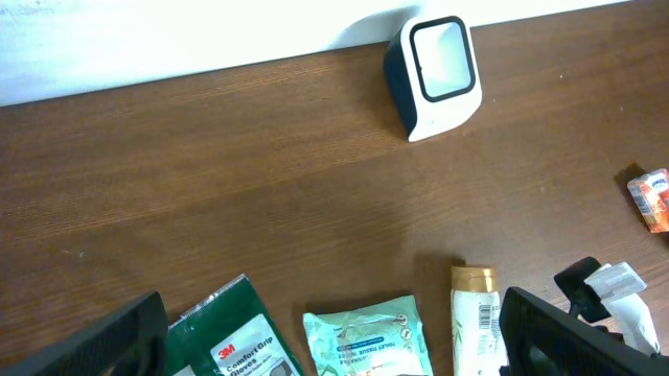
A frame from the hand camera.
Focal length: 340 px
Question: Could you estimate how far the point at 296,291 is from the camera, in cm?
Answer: about 36.7 centimetres

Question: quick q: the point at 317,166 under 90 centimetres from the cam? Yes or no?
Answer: yes

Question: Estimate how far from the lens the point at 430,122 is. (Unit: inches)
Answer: about 15.4 inches

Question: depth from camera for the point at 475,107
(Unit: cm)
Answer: about 39.8 centimetres

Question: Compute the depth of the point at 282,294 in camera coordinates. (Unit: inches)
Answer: about 14.3 inches

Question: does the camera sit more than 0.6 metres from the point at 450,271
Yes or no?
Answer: no

